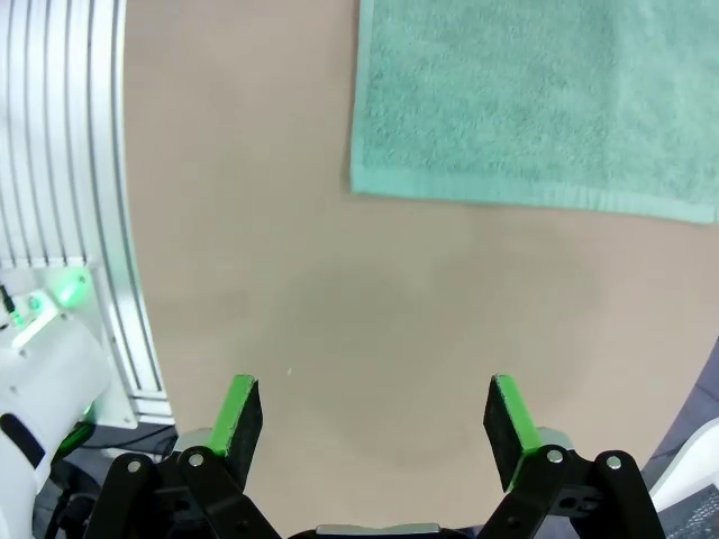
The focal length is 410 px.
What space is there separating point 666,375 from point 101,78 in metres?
0.668

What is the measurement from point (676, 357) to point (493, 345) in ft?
0.830

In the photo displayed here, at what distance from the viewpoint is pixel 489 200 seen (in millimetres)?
253

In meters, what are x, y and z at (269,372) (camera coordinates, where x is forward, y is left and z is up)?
(0.293, 0.068, -0.073)

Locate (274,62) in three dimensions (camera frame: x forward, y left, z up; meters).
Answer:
(0.206, 0.048, 0.120)

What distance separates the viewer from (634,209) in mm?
265

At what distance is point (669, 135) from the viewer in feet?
0.790

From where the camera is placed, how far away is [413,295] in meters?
0.278

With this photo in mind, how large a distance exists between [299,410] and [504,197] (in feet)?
0.729

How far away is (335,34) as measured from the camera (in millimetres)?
202

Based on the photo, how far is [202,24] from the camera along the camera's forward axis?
0.191m

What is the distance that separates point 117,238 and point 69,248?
0.070 meters

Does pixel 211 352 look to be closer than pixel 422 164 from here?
No

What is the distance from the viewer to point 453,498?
0.392 metres

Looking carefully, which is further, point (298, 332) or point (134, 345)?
point (134, 345)

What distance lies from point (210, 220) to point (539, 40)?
0.237 metres

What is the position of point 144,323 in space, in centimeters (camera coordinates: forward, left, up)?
(41.4, 24.3, -5.5)

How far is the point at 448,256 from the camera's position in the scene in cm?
26.7

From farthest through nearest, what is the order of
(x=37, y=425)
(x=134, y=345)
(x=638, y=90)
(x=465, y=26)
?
(x=134, y=345)
(x=37, y=425)
(x=638, y=90)
(x=465, y=26)

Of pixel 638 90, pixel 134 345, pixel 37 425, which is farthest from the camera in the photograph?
pixel 134 345

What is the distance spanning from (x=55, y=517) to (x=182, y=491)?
2.219 meters

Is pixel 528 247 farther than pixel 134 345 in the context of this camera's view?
No

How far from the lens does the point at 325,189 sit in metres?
0.240
